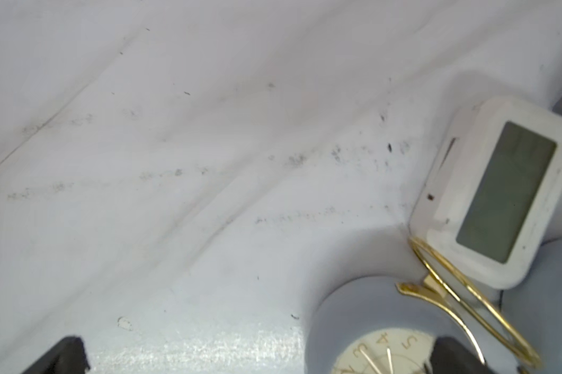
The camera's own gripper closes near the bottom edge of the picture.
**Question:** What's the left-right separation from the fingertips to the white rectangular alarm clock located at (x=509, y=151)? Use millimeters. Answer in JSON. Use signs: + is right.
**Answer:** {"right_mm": 129}

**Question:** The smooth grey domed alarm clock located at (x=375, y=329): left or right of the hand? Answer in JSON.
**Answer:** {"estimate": "right"}

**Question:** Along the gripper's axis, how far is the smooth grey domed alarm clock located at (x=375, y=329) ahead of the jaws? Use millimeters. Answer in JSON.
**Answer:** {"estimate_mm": 56}

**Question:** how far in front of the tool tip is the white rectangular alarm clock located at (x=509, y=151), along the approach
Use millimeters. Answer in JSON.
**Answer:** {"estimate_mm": 104}

